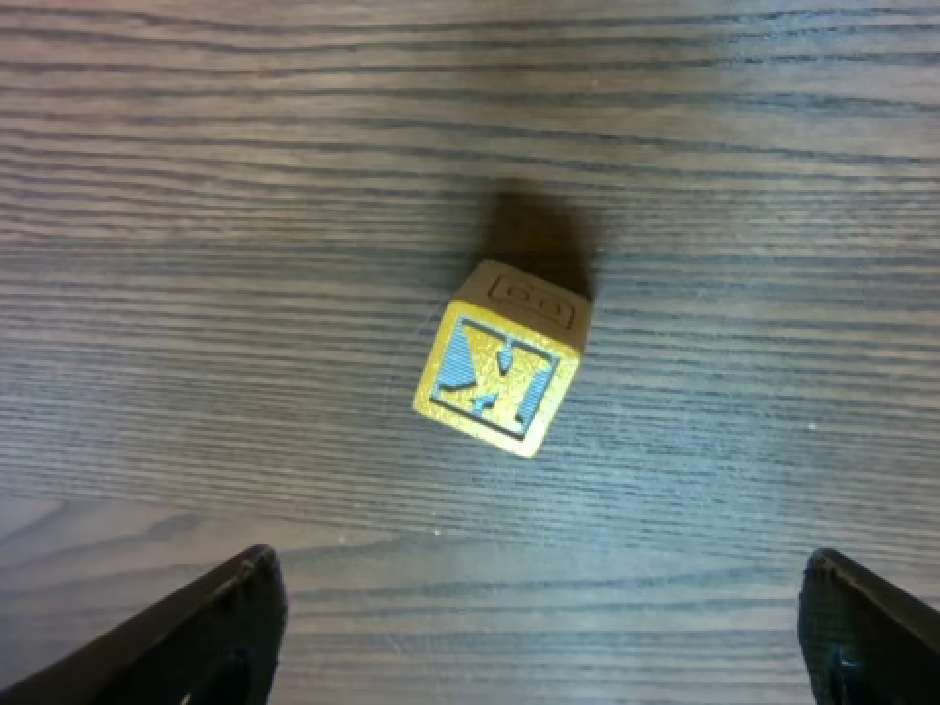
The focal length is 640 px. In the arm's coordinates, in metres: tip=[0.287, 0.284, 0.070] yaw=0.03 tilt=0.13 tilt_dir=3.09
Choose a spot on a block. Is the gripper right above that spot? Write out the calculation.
Block: at (512, 335)
Spot straight below the gripper: (578, 366)
Gap right in the image: about -0.011 m
Gap up in the image: about 0.020 m
Image right, in the arm's axes = (cos(yaw), sin(yaw)) = (cos(0.03), sin(0.03)) = (1.000, 0.030)
Image up, in the arm's axes = (-sin(yaw), cos(yaw)) = (-0.030, 1.000)
Move = gap right * image right + gap up * image up = -0.011 * (1.000, 0.030) + 0.020 * (-0.030, 1.000) = (-0.012, 0.020) m
Goal = tip + move = (0.287, 0.284) + (-0.012, 0.020) = (0.275, 0.304) m
Length of the move = sqrt((-0.012)^2 + 0.020^2) = 0.023 m
Lined up (within 0.02 m)? 0.023 >= 0.02, so no
